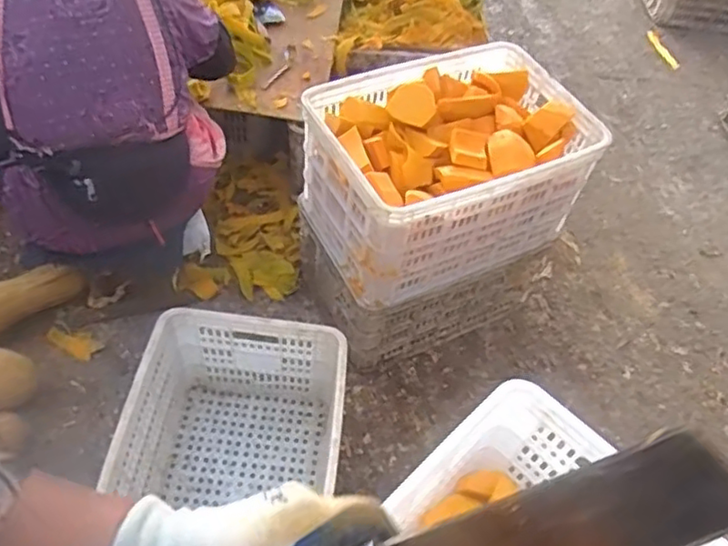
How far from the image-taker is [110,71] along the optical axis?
1.214 meters

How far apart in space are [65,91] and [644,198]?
69.03 inches

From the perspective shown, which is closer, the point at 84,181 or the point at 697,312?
the point at 84,181

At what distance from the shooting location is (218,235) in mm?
1849

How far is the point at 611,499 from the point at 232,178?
1.859m

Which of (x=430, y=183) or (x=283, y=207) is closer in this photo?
(x=430, y=183)

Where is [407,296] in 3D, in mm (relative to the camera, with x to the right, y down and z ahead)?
(92, 49, 1357)

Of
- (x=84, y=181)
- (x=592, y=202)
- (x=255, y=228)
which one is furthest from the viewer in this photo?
(x=592, y=202)

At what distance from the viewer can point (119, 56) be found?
3.981ft

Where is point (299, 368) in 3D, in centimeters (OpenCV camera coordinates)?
(-14.3, 21.2, 141.8)

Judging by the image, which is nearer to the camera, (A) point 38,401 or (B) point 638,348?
(A) point 38,401

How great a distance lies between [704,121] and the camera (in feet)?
7.980

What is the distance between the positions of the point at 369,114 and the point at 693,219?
125.6cm

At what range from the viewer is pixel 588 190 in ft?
7.048

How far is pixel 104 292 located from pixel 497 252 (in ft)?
3.247

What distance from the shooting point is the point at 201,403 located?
4.834 feet

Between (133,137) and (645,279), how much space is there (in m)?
1.436

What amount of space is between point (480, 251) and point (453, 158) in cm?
23.2

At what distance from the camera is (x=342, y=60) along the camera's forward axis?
205.8 cm

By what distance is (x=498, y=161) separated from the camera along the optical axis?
1261 millimetres

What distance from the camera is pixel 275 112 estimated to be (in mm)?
1825

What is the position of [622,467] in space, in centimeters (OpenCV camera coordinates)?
(11.5, 8.6, 28.3)

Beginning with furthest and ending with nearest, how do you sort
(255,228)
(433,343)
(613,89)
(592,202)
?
(613,89) > (592,202) > (255,228) > (433,343)
